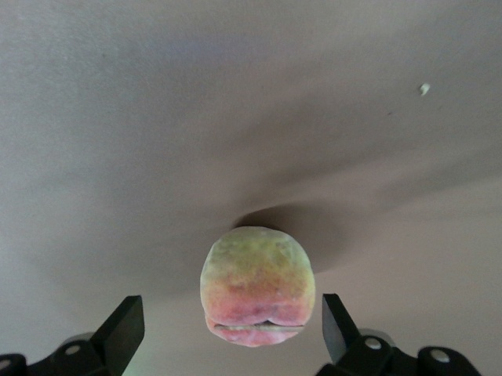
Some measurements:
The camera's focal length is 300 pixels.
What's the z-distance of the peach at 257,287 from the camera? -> 18.0cm
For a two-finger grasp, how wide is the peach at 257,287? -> 7.3cm
